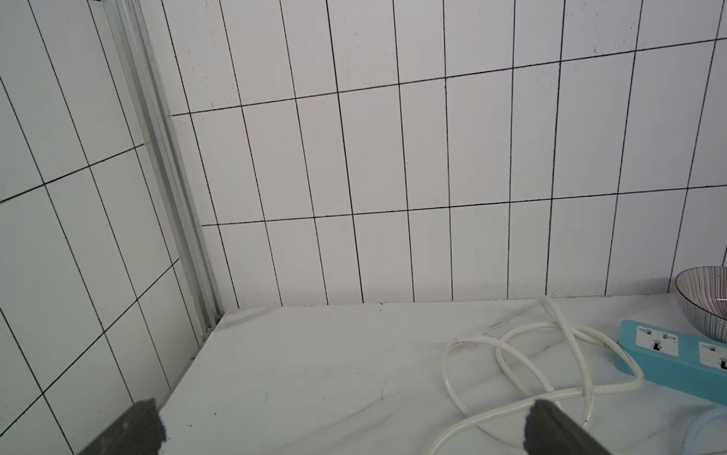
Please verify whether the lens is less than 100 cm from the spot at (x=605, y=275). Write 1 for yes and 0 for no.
1
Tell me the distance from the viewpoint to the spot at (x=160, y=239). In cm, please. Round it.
Approximately 49 cm.
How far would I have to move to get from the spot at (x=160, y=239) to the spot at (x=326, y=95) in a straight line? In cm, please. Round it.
Approximately 29 cm.
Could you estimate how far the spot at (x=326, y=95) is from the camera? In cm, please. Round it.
Approximately 45 cm.
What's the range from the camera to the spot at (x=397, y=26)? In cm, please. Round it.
Approximately 42 cm.
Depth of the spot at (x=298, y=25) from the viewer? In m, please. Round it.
Approximately 0.42 m.
